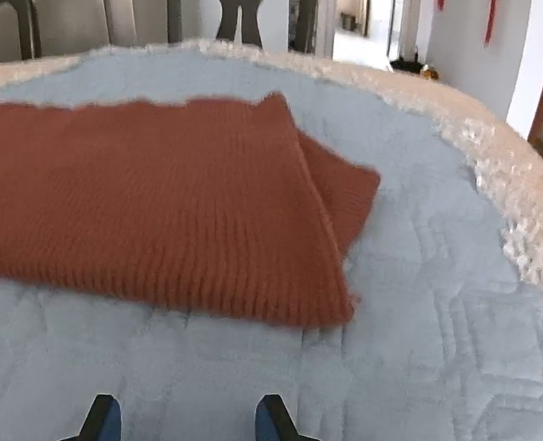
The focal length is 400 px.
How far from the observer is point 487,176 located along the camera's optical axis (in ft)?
0.945

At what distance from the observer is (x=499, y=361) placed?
150mm

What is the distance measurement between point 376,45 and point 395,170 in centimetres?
439.1

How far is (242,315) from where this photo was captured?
15.0 cm

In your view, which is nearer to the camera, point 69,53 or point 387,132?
point 387,132

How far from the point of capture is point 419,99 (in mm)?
419

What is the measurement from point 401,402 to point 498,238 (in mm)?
143

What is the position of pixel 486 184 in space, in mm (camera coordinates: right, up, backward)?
(167, 36, -275)

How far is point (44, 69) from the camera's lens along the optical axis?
1.482 ft

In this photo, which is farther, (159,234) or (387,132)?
(387,132)

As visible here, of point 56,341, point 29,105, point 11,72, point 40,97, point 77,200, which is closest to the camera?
point 56,341

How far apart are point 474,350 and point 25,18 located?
892mm

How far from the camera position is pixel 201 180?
21.6 centimetres

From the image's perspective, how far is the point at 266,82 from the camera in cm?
38.8

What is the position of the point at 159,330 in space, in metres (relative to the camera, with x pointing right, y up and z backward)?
(-0.043, -0.042, -0.144)

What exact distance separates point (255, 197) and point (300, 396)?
0.105 metres

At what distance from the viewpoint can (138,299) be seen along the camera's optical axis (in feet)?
0.502

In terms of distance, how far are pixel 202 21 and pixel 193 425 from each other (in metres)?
1.162

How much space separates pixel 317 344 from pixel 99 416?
0.287 ft

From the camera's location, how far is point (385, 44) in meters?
3.779

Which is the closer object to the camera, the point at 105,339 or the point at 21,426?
the point at 21,426

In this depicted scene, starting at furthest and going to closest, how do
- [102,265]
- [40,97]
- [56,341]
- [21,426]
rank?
1. [40,97]
2. [102,265]
3. [56,341]
4. [21,426]

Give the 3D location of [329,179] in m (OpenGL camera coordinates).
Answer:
(0.033, 0.024, -0.226)
